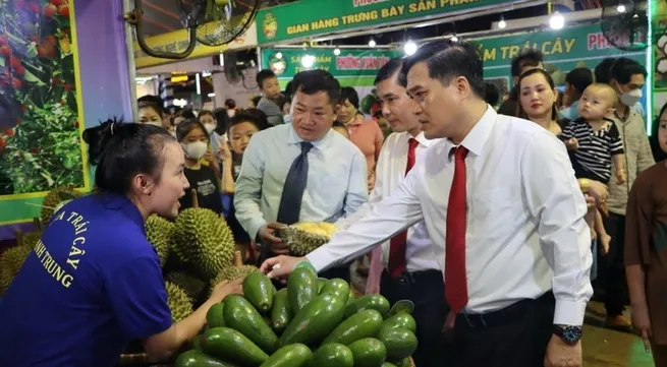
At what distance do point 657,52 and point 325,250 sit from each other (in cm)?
528

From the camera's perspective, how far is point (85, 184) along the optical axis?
299cm

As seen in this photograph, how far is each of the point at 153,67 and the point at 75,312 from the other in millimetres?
11688

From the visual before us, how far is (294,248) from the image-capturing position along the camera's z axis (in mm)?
2391

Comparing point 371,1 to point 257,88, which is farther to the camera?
point 257,88

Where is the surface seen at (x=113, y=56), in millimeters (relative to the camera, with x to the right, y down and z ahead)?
(-975, -565, 2867)

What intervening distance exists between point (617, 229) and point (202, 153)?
315cm

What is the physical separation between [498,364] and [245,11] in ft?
6.39

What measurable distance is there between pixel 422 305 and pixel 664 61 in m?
4.84

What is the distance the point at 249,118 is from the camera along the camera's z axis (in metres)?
5.01

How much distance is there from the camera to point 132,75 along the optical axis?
288 cm

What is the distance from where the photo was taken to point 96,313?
67.9 inches

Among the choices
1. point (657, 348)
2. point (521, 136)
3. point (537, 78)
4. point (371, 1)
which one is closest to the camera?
point (521, 136)

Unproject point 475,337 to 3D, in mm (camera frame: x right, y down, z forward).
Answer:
(474, 515, 2164)

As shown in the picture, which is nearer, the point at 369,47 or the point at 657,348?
the point at 657,348

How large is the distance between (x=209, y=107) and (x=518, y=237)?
11.9m

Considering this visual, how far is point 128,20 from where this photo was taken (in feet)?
9.11

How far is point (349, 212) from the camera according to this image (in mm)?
3178

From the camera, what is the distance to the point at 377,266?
307 centimetres

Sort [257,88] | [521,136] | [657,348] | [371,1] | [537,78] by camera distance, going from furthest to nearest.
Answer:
[257,88] > [371,1] > [537,78] > [657,348] > [521,136]

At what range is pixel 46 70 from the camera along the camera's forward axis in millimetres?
2838

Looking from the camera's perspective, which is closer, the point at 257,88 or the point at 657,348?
the point at 657,348

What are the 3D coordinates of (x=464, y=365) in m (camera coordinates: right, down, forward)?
(0.45, 0.63, 2.23)
